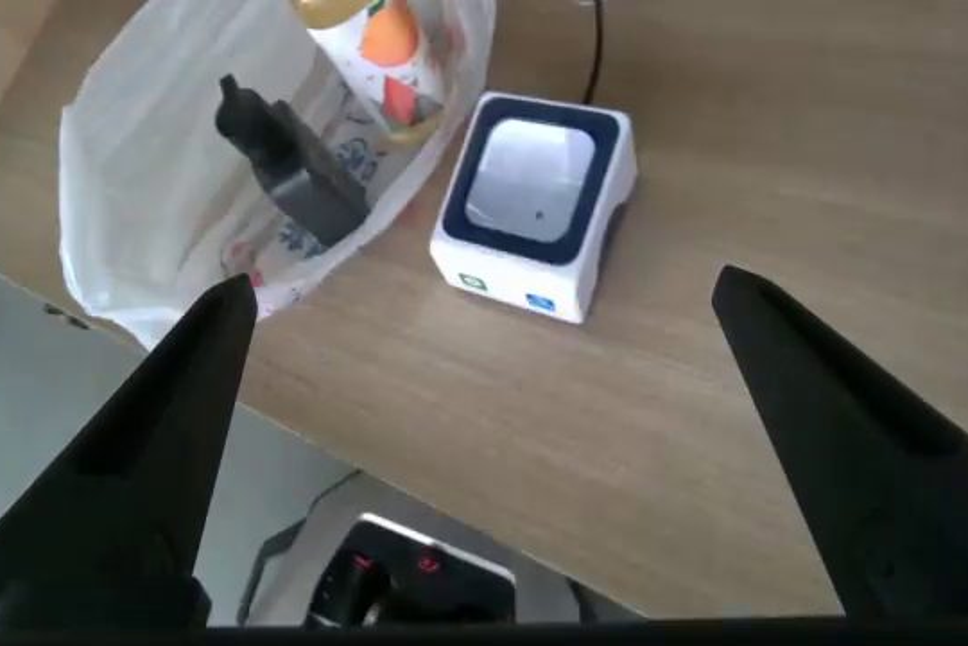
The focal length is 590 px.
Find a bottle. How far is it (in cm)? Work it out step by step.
Position in the image: (314, 191)
Opposite edges: (221, 84), (351, 232)
Size in pixels = √((351 − 221)² + (232 − 84)²) = 197 px
True size ≈ 11.9 cm
Depth = focal length × true size / size in pixels = 590 × 11.9 / 197 = 35.6 cm
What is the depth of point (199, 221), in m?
0.47
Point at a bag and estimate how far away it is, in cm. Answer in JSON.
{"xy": [174, 225], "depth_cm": 46.1}
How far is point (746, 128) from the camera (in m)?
0.38
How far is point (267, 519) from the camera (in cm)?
120.0
